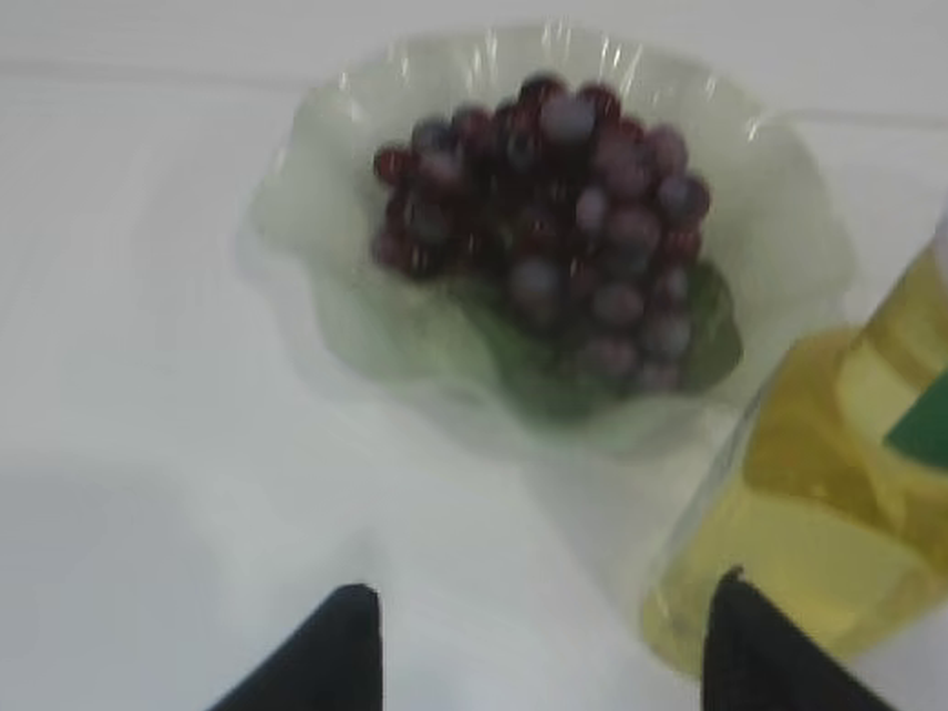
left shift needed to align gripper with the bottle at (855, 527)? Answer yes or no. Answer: no
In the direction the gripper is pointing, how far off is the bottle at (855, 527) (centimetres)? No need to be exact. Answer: 7 centimetres
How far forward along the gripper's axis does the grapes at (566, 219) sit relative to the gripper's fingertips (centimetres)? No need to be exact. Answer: 22 centimetres
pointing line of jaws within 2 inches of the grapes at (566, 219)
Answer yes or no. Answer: yes
